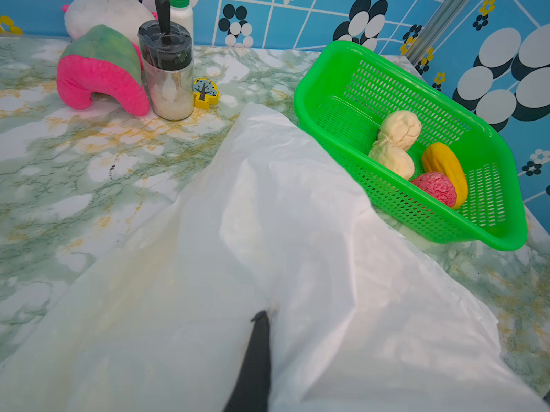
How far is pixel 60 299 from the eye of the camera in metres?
0.227

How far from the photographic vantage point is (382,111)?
1.617 feet

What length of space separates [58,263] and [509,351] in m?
0.610

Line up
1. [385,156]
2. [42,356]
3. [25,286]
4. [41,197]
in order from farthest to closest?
[385,156] → [41,197] → [25,286] → [42,356]

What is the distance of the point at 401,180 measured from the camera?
12.17 inches

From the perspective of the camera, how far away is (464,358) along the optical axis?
3.29 inches

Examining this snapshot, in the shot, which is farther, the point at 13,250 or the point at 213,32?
the point at 213,32

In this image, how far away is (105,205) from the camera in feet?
0.911

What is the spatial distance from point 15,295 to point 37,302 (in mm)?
21

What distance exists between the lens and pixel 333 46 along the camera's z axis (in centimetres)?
41.2

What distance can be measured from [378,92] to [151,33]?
41.9 cm

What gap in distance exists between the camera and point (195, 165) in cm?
33.8

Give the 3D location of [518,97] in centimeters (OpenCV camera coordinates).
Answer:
(58.0, -24.3, 56.3)

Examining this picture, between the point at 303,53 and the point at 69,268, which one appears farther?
the point at 303,53

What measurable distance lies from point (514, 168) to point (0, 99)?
2.578 feet

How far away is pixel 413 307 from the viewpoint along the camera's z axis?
0.093 metres

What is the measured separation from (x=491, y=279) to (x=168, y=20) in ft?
2.024

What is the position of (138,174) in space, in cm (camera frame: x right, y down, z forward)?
(-18.7, -4.1, 30.5)

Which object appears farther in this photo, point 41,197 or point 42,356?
point 41,197

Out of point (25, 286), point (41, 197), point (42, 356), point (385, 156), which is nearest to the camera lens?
point (42, 356)

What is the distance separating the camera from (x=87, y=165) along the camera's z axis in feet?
0.950

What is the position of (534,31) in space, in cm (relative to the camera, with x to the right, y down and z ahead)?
(57.6, -36.6, 51.7)

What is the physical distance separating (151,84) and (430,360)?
37.9 cm
